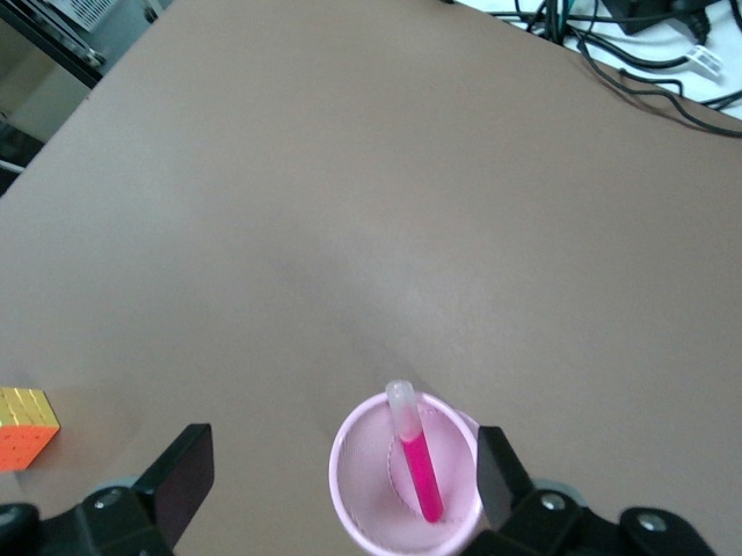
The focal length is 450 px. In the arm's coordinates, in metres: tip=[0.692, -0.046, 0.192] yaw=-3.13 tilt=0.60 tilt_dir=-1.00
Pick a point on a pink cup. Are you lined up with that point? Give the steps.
Pink cup: at (372, 489)
Where the gripper would land if lowered vertically: (429, 460)
Offset right in the picture ~ -0.045 m
Offset up in the picture ~ -0.016 m
Picture right, in the arm's axes = (cos(yaw), sin(yaw)) = (cos(-3.13), sin(-3.13)) = (-1.000, -0.012)
Picture up, in the arm's axes = (-sin(yaw), cos(yaw)) = (0.012, -1.000)
Move = offset right * picture right + offset up * picture up = -0.045 * (-1.000, -0.012) + (-0.016) * (0.012, -1.000) = (0.045, 0.017) m
Target = tip + move = (0.692, -0.046) + (0.045, 0.017) = (0.737, -0.029) m
Distance to move = sqrt(0.045**2 + 0.017**2) = 0.048 m
Lined up (within 0.02 m)? 0.048 >= 0.02, so no
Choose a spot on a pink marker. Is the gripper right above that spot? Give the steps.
Pink marker: at (402, 400)
Where the gripper would land if lowered vertically: (429, 460)
Offset right in the picture ~ -0.001 m
Offset up in the picture ~ 0.030 m
Picture right, in the arm's axes = (cos(yaw), sin(yaw)) = (cos(-3.13), sin(-3.13)) = (-1.000, -0.012)
Picture up, in the arm's axes = (-sin(yaw), cos(yaw)) = (0.012, -1.000)
Move = offset right * picture right + offset up * picture up = -0.001 * (-1.000, -0.012) + 0.030 * (0.012, -1.000) = (0.001, -0.030) m
Target = tip + move = (0.692, -0.046) + (0.001, -0.030) = (0.693, -0.076) m
Distance to move = sqrt(0.001**2 + (-0.030)**2) = 0.030 m
Lined up (within 0.02 m)? 0.030 >= 0.02, so no
